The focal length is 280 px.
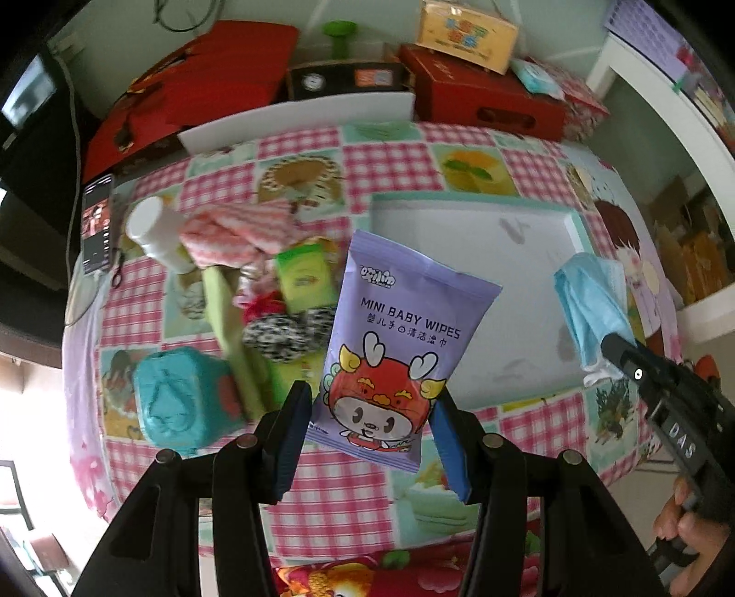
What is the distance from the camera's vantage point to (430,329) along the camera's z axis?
0.345ft

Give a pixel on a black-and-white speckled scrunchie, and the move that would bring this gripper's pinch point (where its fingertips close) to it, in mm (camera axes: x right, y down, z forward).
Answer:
(287, 332), offset (-58, -22, 74)

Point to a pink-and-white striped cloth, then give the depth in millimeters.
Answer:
(229, 234), 267 millimeters

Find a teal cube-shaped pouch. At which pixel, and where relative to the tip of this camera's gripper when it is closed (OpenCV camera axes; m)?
[183,399], offset (-0.137, 0.028, 0.043)

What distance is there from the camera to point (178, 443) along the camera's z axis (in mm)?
166

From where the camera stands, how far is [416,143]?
348 mm

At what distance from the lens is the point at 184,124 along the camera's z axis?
0.326 m

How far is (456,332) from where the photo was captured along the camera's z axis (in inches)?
4.12

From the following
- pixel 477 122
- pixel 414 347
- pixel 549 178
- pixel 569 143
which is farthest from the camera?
pixel 569 143

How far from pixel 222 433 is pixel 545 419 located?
31.7cm

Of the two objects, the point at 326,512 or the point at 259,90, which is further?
the point at 259,90

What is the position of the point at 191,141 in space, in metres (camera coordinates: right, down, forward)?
(-0.305, -0.305, 0.352)

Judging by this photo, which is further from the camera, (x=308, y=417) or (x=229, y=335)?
(x=229, y=335)

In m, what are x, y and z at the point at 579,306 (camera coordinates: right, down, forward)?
(0.141, -0.006, 0.148)

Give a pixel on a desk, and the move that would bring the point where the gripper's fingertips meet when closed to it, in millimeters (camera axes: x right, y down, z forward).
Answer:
(321, 152), offset (-62, -260, 209)

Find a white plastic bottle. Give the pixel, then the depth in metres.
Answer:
(153, 229), 0.206 metres

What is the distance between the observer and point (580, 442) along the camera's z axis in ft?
0.779

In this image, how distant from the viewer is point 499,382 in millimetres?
259

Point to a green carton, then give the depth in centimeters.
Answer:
[305, 275], 25.2 centimeters

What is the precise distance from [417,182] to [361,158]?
0.083 meters

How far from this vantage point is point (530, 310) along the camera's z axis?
0.281m

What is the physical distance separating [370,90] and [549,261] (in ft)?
1.213

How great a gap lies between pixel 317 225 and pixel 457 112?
36.2 cm
